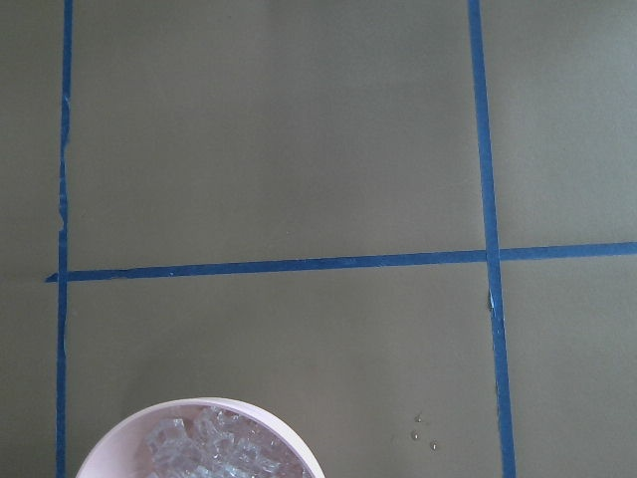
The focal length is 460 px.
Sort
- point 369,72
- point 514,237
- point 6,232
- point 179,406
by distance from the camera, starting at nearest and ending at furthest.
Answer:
point 179,406 → point 514,237 → point 369,72 → point 6,232

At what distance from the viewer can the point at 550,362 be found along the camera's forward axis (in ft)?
1.235

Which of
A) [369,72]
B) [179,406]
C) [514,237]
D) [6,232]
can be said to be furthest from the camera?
[6,232]

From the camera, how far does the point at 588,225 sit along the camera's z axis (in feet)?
1.250

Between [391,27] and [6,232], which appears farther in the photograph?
[6,232]

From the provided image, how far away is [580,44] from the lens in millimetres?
394

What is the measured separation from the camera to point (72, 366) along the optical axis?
44.1 centimetres

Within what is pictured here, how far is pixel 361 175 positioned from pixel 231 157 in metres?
0.124

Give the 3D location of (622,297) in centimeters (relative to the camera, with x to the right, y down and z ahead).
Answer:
(24.6, 4.8, 37.3)

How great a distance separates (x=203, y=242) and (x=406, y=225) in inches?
7.39

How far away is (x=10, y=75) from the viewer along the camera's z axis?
0.480 metres

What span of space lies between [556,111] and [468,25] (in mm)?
109

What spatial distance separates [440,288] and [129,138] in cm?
32.7

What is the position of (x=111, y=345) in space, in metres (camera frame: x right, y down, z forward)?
(-0.197, 0.102, 0.436)

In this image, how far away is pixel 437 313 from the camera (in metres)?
0.393

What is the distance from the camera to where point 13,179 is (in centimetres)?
46.8

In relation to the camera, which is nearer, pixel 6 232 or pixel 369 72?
pixel 369 72

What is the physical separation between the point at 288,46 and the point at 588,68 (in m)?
0.266

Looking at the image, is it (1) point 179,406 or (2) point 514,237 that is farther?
(2) point 514,237

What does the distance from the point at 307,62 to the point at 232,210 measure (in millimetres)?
155

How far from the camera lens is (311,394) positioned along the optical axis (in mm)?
403

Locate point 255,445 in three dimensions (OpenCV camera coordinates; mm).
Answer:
(-52, 167, 369)

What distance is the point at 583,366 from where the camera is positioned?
37.2 centimetres
